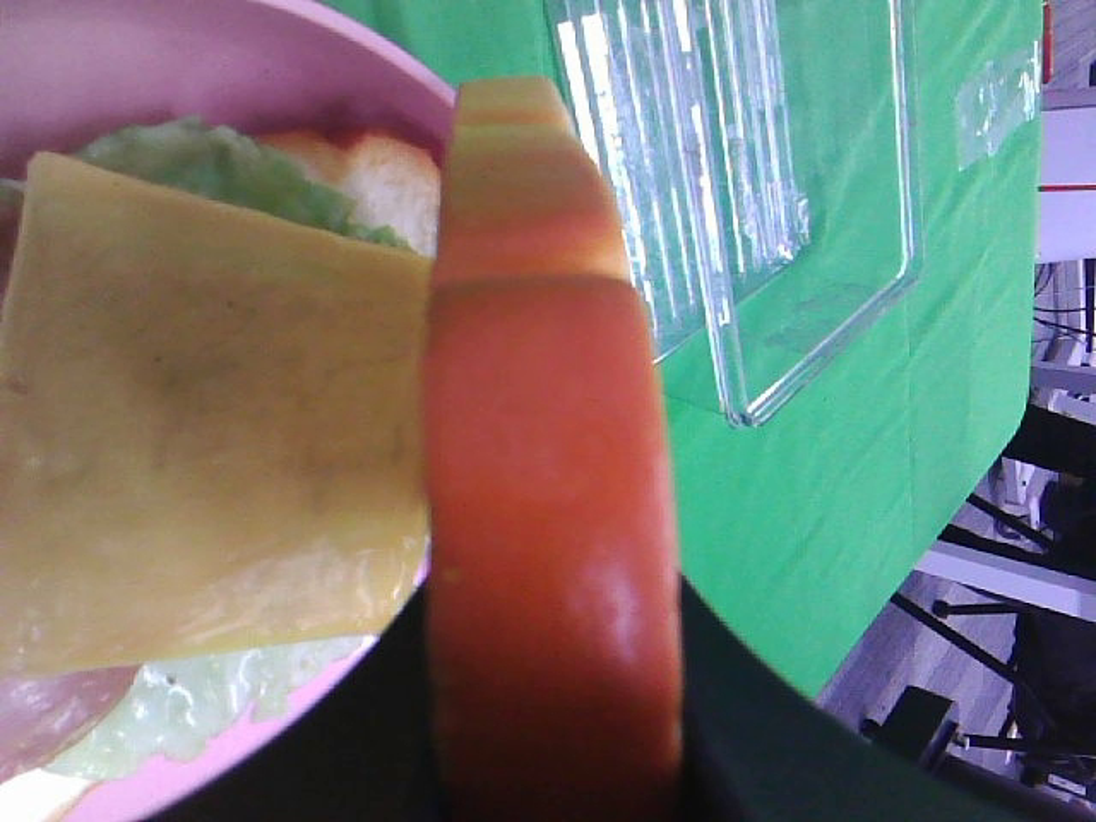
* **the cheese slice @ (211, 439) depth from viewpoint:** 14.9 cm
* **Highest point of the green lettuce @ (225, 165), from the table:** 2.8 cm
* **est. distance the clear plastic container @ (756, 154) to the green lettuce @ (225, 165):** 22.4 cm
